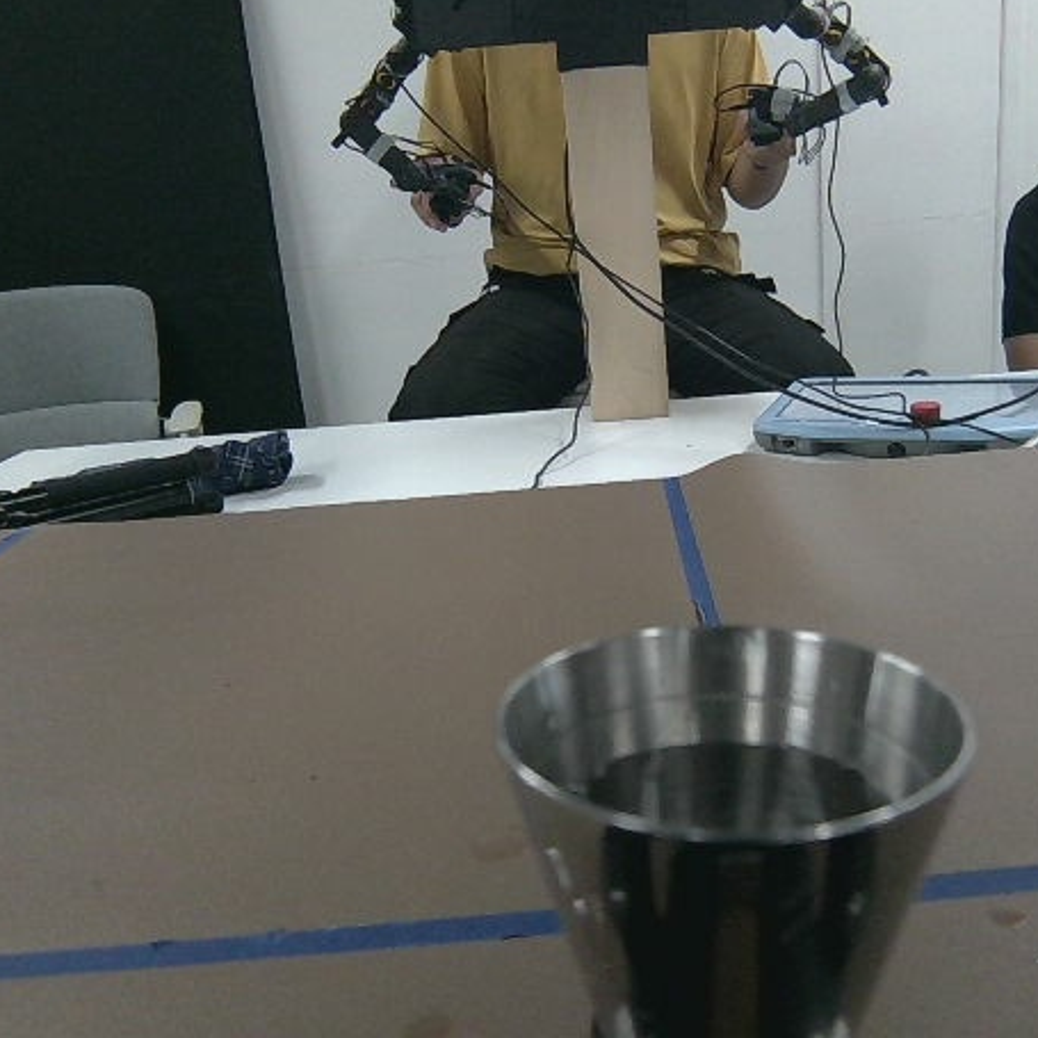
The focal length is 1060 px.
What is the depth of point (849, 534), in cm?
54.6
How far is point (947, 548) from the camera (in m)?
0.519
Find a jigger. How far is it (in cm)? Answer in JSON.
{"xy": [735, 792], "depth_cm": 22.4}
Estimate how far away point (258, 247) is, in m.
2.286
